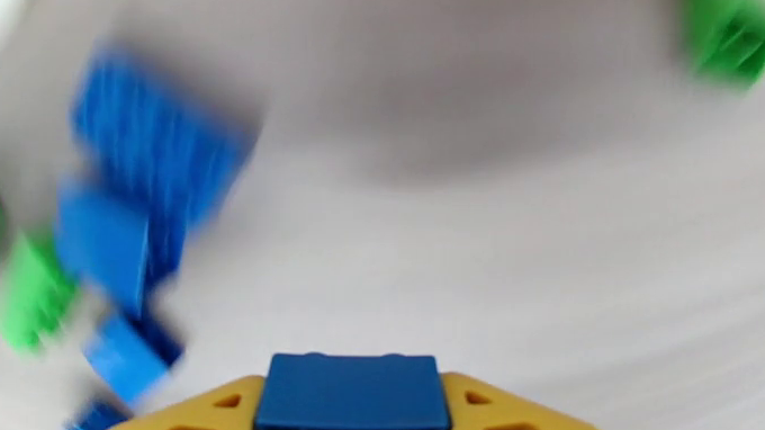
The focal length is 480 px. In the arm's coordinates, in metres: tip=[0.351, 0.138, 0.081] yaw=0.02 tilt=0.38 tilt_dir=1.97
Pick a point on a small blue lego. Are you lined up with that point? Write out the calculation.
Small blue lego: pixel (349, 418)
Going straight down, the gripper lands at: (370, 399)
Error right in the picture ~ -0.001 m
Error up in the picture ~ 0.012 m, after correcting for the viewing angle (in raw pixels, the point is below the landing spot)
Picture right, in the arm's axes = (cos(yaw), sin(yaw)) = (cos(0.02), sin(0.02)) = (1.000, 0.020)
Picture up, in the arm's axes = (-sin(yaw), cos(yaw)) = (-0.020, 1.000)
Move = error right * picture right + error up * picture up = -0.001 * (1.000, 0.020) + 0.012 * (-0.020, 1.000) = (-0.001, 0.012) m
Goal = tip + move = (0.351, 0.138) + (-0.001, 0.012) = (0.350, 0.150) m
Distance to move = sqrt((-0.001)**2 + 0.012**2) = 0.012 m
Lined up (within 0.02 m)? 0.012 < 0.02, so yes
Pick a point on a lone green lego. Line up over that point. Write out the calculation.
Lone green lego: pixel (731, 25)
Going straight down, the gripper lands at: (370, 399)
Error right in the picture ~ 0.111 m
Error up in the picture ~ 0.089 m
Picture right, in the arm's axes = (cos(yaw), sin(yaw)) = (cos(0.02), sin(0.02)) = (1.000, 0.020)
Picture up, in the arm's axes = (-sin(yaw), cos(yaw)) = (-0.020, 1.000)
Move = error right * picture right + error up * picture up = 0.111 * (1.000, 0.020) + 0.089 * (-0.020, 1.000) = (0.109, 0.091) m
Goal = tip + move = (0.351, 0.138) + (0.109, 0.091) = (0.460, 0.229) m
Distance to move = sqrt(0.109**2 + 0.091**2) = 0.142 m
Lined up before moving (within 0.02 m)? 0.142 >= 0.02, so no
